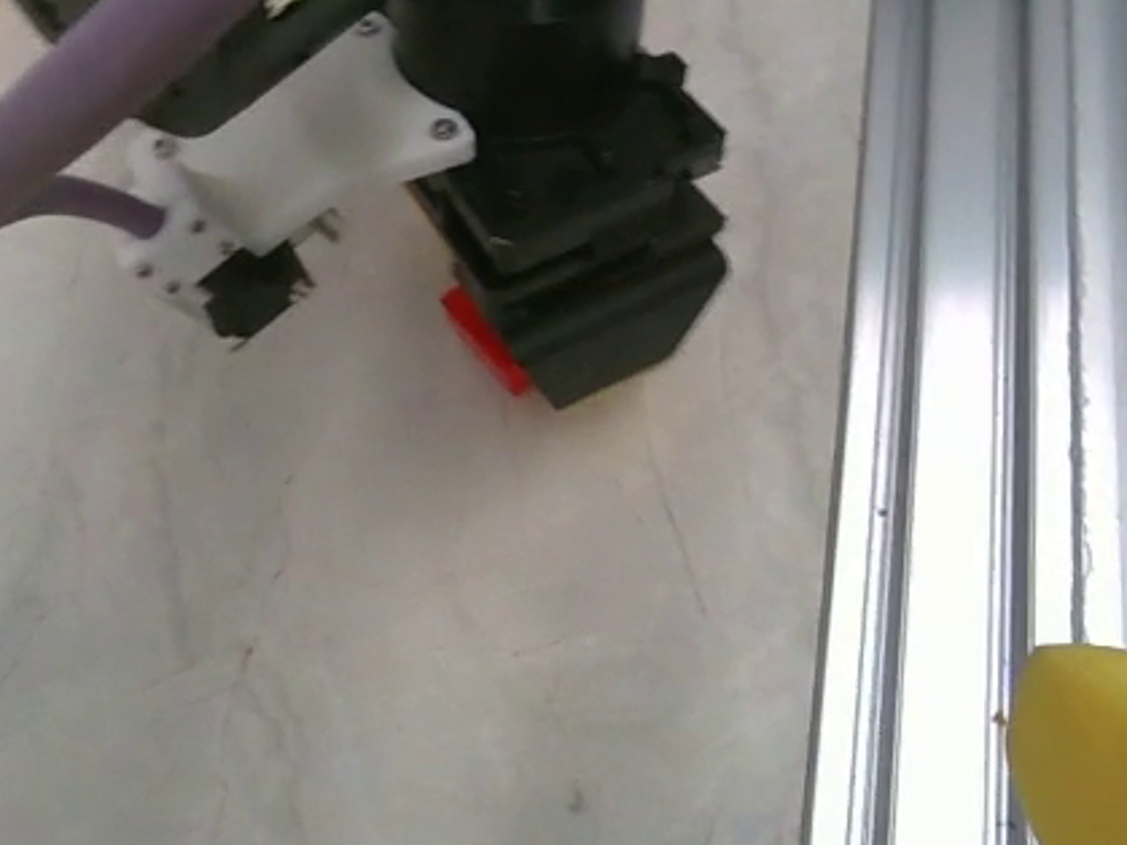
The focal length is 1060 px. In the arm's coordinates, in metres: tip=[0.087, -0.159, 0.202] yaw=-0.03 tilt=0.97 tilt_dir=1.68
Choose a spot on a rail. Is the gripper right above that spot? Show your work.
Rail: pixel (977, 332)
Going straight down, the gripper lands at: (633, 813)
Error right in the picture ~ 0.106 m
Error up in the picture ~ 0.121 m
Picture right, in the arm's axes = (cos(yaw), sin(yaw)) = (cos(-0.03), sin(-0.03)) = (1.000, -0.030)
Picture up, in the arm's axes = (-sin(yaw), cos(yaw)) = (0.030, 1.000)
Move = error right * picture right + error up * picture up = 0.106 * (1.000, -0.030) + 0.121 * (0.030, 1.000) = (0.110, 0.118) m
New position = tip + move = (0.087, -0.159) + (0.110, 0.118) = (0.197, -0.041) m
Distance to move = sqrt(0.110**2 + 0.118**2) = 0.161 m
Lined up (within 0.02 m)? 0.161 >= 0.02, so no
